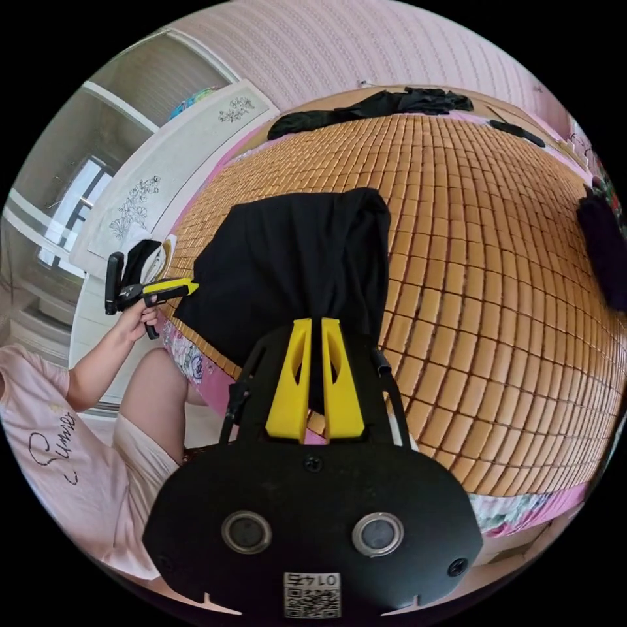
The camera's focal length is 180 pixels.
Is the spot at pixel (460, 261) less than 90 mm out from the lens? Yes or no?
no
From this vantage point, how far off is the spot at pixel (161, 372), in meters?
about 0.41 m
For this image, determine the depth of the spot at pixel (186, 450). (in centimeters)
about 38 cm
